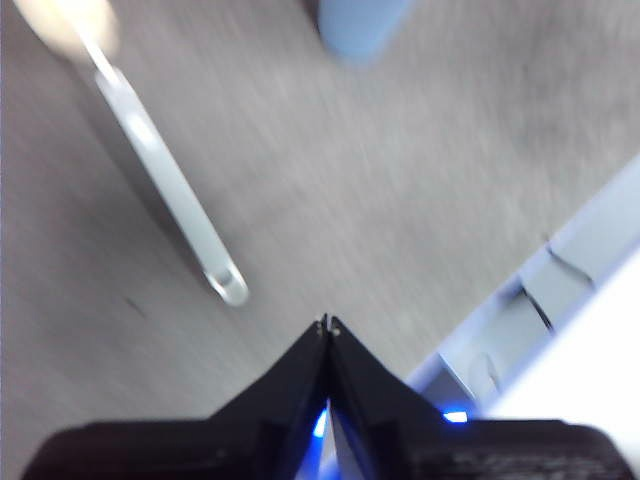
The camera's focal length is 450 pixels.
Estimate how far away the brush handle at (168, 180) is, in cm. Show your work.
Real size ≈ 17.6 cm
Edge pixels: (110, 78), (239, 304)
Apparent size = √((239 − 110)² + (304 − 78)²) = 260 px
Depth = focal length × real size / apparent size = 450 × 17.6 / 260 = 30.5 cm
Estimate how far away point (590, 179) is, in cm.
41.2
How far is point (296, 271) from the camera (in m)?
0.323
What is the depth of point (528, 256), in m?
0.372
